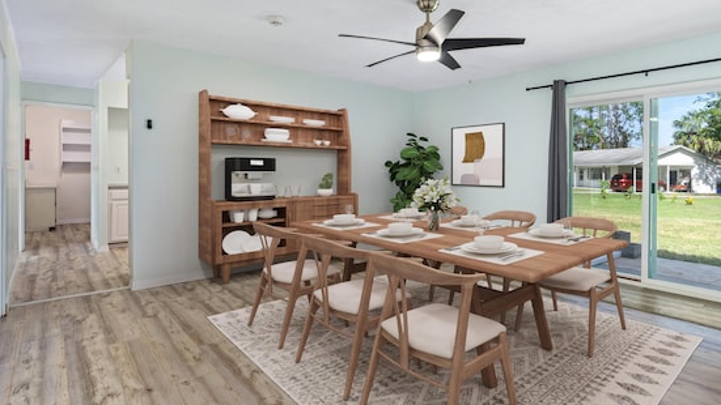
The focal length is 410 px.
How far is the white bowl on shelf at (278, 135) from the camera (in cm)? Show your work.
Edge pixels: (263, 134), (290, 134)
Physical span ≈ 31.4 cm
Span in pixels = 290 − 263 = 27 px
Distance = focal length × physical span / span in pixels = 410 × 31.4 / 27 = 476.8 cm
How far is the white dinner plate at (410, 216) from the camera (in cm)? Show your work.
Edge pixels: (391, 215), (424, 216)
Physical span ≈ 29.7 cm
Span in pixels = √((424 − 391)² + (216 − 215)²) = 33 px
Distance = focal length × physical span / span in pixels = 410 × 29.7 / 33 = 369.0 cm
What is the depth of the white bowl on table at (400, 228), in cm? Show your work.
Edge pixels: (386, 229), (414, 228)
Physical span ≈ 18.7 cm
Span in pixels = √((414 − 386)² + (229 − 228)²) = 28 px
Distance = focal length × physical span / span in pixels = 410 × 18.7 / 28 = 273.8 cm
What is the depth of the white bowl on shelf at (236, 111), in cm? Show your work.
Edge pixels: (221, 110), (256, 113)
Physical span ≈ 39.4 cm
Span in pixels = √((256 − 221)² + (113 − 110)²) = 35 px
Distance = focal length × physical span / span in pixels = 410 × 39.4 / 35 = 461.5 cm
